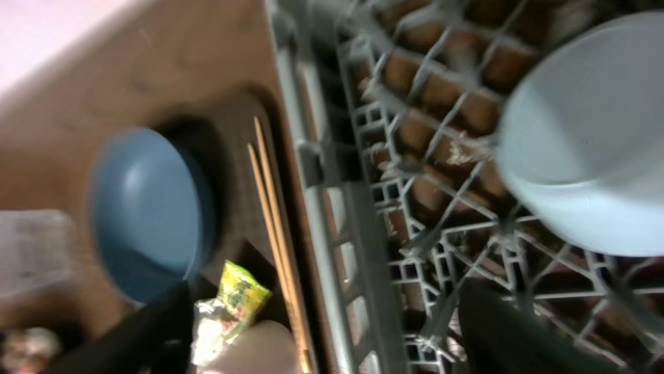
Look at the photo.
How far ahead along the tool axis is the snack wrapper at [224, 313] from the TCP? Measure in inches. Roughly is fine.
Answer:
Approximately 8 inches
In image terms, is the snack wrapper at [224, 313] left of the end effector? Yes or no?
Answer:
Yes
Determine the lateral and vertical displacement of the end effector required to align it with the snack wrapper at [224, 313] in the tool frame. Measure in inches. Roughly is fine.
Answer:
Left by 5 inches, down by 8 inches
